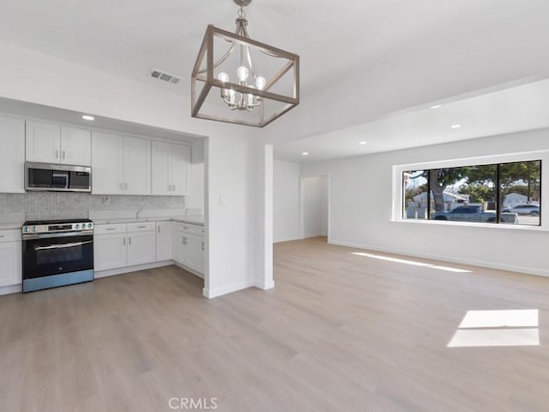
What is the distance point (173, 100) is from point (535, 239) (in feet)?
19.4

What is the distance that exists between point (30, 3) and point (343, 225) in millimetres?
6715

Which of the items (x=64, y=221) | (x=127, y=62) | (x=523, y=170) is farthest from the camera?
(x=523, y=170)

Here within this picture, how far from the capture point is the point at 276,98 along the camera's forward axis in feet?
4.35

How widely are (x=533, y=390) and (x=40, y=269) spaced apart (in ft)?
17.2

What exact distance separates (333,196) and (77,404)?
664cm

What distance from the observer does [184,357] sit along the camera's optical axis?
210 centimetres

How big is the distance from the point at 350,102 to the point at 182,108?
6.30 ft

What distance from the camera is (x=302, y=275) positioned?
14.2 ft

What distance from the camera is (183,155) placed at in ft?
17.0

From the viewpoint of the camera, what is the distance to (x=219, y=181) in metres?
3.47

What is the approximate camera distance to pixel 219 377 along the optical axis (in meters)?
1.86

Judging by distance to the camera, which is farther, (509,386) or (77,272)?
(77,272)

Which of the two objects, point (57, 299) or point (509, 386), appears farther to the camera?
point (57, 299)

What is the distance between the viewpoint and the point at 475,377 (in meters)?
1.81

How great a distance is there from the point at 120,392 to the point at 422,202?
6.23 metres

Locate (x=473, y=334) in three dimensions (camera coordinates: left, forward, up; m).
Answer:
(-1.86, 2.40, -1.20)

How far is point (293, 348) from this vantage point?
86.6 inches

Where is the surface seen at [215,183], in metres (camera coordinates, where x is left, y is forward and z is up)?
(0.76, 3.43, 0.29)

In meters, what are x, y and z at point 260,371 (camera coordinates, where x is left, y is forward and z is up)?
(0.10, 1.91, -1.21)

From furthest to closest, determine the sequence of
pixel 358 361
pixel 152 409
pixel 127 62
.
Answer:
1. pixel 127 62
2. pixel 358 361
3. pixel 152 409

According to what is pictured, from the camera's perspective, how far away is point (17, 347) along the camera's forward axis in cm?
224

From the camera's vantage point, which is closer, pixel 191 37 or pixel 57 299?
pixel 191 37
